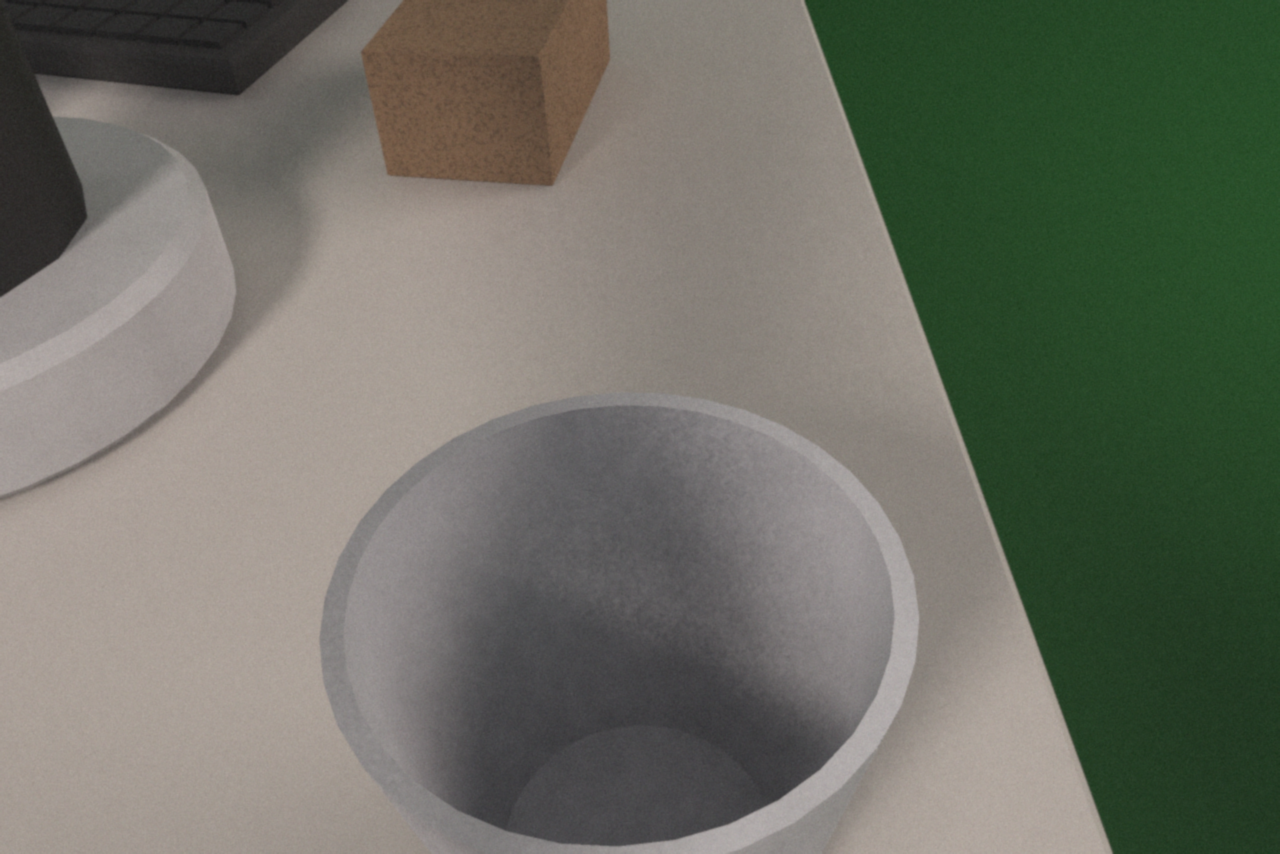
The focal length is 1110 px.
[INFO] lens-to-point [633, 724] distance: 21.0 centimeters
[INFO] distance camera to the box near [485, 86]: 34.1 centimeters
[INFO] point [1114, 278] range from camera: 135.4 centimeters
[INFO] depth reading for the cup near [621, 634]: 19.7 centimeters
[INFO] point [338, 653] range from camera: 13.9 centimeters
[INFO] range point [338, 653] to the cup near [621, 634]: 6.8 centimeters
